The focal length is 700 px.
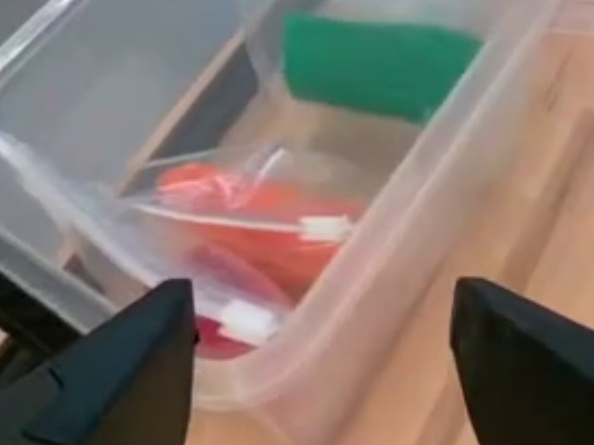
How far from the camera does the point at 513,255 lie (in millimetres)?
366

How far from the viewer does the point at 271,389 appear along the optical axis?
195 mm

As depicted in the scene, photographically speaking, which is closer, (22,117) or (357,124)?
(22,117)

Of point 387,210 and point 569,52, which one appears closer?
point 387,210

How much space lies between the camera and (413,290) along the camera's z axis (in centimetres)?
35.7

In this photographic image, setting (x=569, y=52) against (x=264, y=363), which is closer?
(x=264, y=363)

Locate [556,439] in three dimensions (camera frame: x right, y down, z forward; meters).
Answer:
(0.028, 0.023, 0.078)

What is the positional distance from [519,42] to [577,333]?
0.182m

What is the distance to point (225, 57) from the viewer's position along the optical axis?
1.368 ft

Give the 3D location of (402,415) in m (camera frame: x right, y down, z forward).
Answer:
(0.048, 0.090, 0.334)

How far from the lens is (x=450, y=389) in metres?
0.336

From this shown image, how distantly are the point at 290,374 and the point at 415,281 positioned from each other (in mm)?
170

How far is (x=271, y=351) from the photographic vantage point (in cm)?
19.8

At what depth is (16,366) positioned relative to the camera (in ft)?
1.191

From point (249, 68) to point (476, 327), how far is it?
363 millimetres

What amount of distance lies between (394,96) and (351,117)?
0.044 m

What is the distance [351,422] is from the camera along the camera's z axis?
0.336 m
